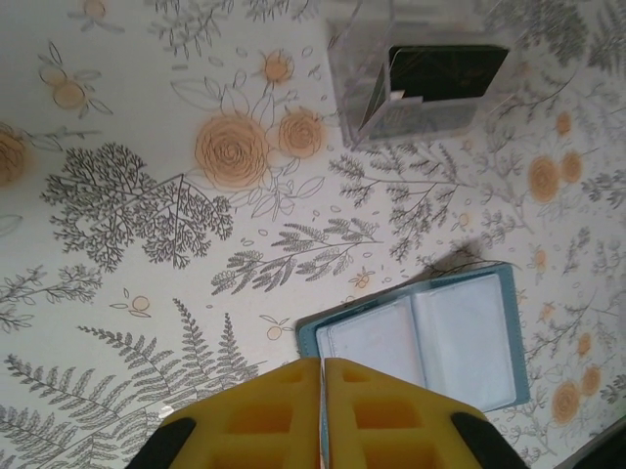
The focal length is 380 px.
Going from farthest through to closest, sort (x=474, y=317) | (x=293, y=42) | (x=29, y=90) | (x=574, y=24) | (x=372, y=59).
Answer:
(x=574, y=24) > (x=474, y=317) > (x=293, y=42) > (x=372, y=59) > (x=29, y=90)

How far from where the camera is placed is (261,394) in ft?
0.235

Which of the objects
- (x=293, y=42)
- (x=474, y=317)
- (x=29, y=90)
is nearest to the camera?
(x=29, y=90)

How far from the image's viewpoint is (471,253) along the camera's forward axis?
0.284m

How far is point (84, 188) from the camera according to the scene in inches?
6.94

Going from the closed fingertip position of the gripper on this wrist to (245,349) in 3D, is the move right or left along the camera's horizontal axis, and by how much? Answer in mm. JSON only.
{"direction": "left", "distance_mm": 41}

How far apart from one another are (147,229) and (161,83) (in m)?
0.073

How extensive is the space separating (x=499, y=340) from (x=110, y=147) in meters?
0.264

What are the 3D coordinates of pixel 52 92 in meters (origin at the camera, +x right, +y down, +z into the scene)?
(-0.119, -0.064, 0.169)

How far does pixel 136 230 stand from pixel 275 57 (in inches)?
4.75

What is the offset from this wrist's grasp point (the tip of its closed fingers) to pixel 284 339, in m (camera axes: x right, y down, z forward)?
(-0.021, 0.026, 0.128)

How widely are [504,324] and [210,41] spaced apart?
0.254m

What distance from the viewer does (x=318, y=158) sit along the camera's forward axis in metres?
0.227

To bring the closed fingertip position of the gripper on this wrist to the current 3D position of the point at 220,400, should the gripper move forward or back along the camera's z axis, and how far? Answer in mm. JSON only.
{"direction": "back", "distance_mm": 24}

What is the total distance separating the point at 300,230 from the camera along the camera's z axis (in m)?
0.224

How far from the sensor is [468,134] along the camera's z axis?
0.279 meters

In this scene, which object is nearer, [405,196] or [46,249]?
[46,249]

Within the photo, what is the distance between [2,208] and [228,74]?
0.122 meters

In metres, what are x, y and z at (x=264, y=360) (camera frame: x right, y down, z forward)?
(-0.029, 0.071, 0.217)

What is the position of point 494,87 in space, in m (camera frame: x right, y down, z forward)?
(0.136, -0.113, 0.289)

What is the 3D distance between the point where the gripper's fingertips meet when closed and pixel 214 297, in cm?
12.3

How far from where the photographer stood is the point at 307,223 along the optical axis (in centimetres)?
22.6

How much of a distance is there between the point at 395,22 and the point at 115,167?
19.5 cm

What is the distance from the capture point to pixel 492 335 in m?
0.259

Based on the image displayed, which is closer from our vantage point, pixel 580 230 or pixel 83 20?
pixel 83 20

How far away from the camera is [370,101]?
208 millimetres
